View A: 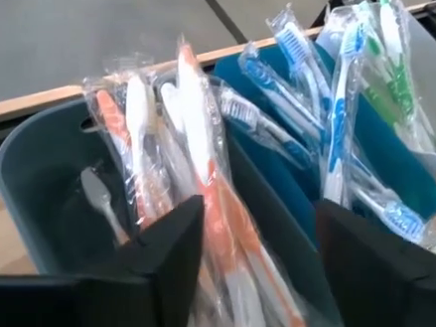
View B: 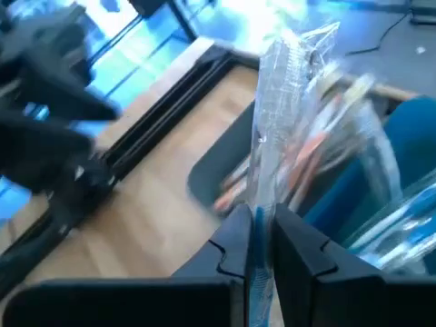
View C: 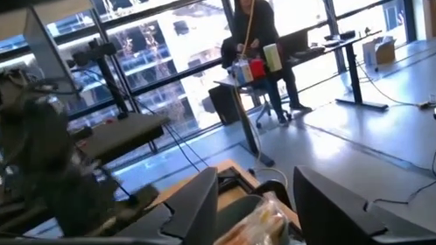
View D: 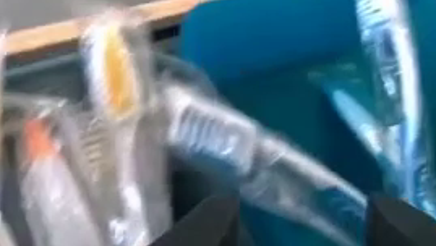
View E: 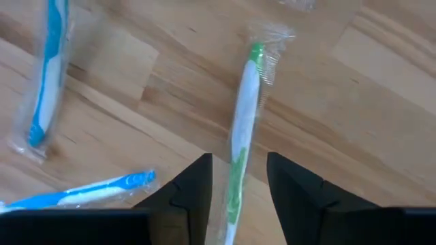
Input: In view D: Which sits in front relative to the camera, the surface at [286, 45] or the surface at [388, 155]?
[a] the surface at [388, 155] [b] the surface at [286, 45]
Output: a
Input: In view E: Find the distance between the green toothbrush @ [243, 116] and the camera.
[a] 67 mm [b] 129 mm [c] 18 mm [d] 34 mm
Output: b
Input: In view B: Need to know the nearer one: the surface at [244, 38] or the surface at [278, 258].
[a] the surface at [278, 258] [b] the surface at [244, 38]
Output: a
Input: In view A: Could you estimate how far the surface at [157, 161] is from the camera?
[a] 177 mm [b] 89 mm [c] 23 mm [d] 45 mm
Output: a
